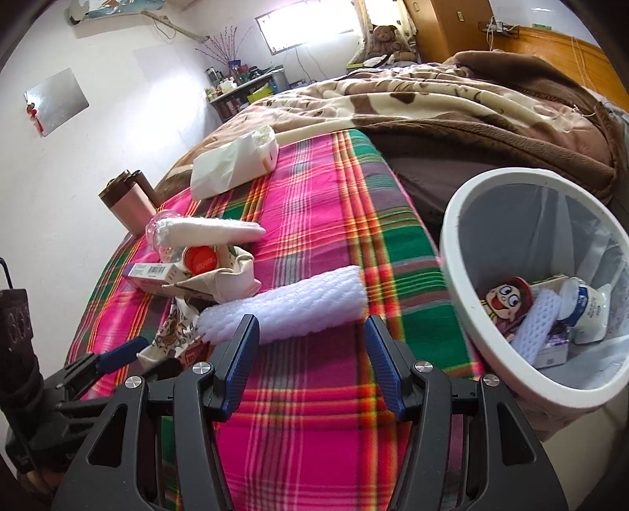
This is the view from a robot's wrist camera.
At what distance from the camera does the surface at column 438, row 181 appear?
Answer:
About 39.7 cm.
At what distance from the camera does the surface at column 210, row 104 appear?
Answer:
About 187.7 cm.
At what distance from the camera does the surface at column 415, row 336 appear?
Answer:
About 12.9 cm.
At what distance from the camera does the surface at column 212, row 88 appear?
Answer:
About 181.8 cm.
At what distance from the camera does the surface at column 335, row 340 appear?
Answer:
About 14.7 cm.
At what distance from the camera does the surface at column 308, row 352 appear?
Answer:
About 14.8 cm.
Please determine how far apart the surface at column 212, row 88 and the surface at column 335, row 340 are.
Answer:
About 262.3 cm.
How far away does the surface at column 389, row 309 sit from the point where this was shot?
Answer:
About 14.7 cm.
